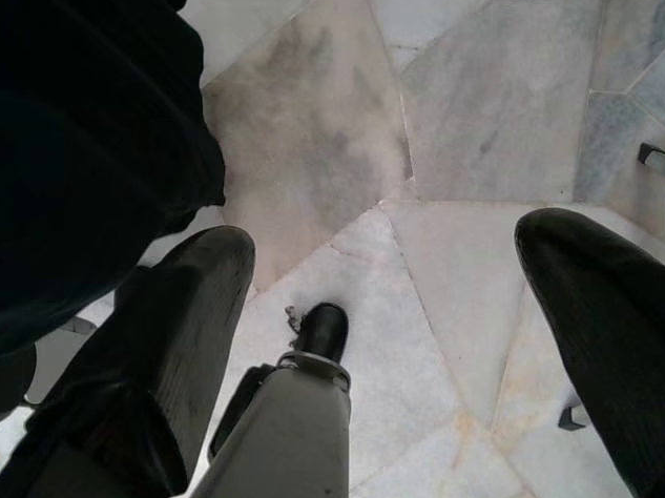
What is the depth value of the point at (366,53)? In cm, please.

62.9 cm.

is the camera less than 39 cm away from the point at (369,278)
Write 1 for yes and 0 for no.

0

How far back from the lens is the point at (537,80)? In cm, please.

61.9 cm.

Guess how far the point at (597,75) is from the lens. In cm, please.

61.5 cm.

Has the point at (463,292) got more than 30 cm of space between it and the camera? Write 1 for yes and 0 for no.

1

what depth is the point at (420,199) at
In cm, please.

63.0 cm.

Depth to the point at (470,111), please. In cm, please.

62.4 cm.

